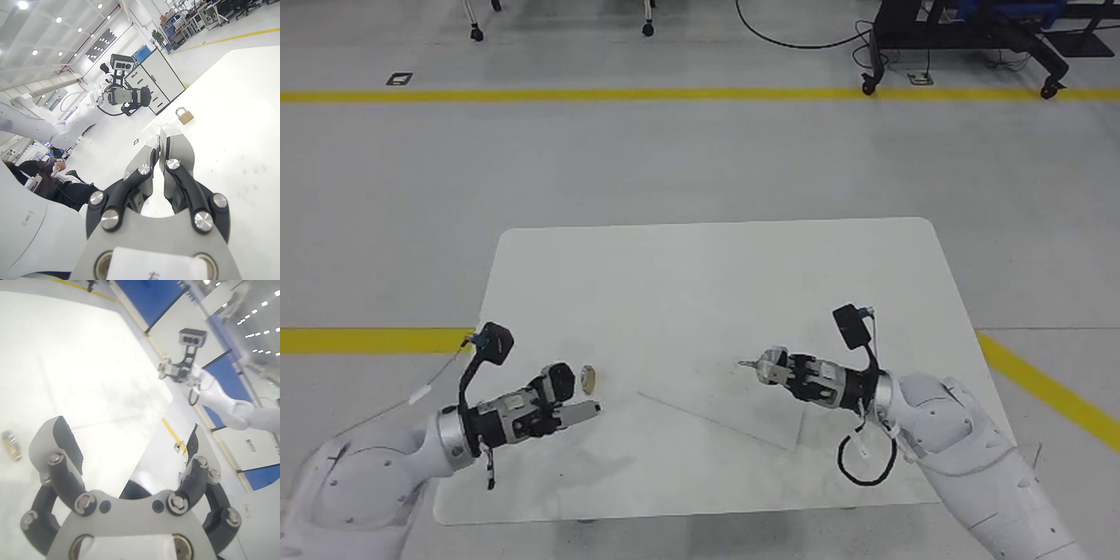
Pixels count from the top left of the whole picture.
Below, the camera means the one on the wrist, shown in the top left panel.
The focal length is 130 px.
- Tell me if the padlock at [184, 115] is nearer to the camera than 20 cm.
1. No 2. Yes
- 1
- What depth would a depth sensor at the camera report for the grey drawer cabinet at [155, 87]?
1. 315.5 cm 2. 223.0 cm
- 2
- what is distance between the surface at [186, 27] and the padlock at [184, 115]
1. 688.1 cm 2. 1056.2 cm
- 1
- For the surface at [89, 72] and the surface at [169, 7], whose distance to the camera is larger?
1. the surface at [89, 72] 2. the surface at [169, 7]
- 1
